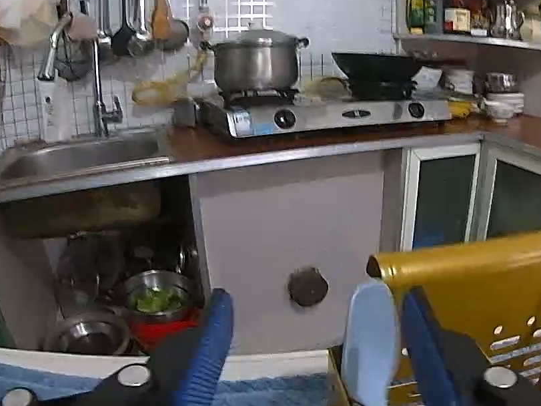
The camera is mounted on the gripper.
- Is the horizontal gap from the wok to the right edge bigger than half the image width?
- no
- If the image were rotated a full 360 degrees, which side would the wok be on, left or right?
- right
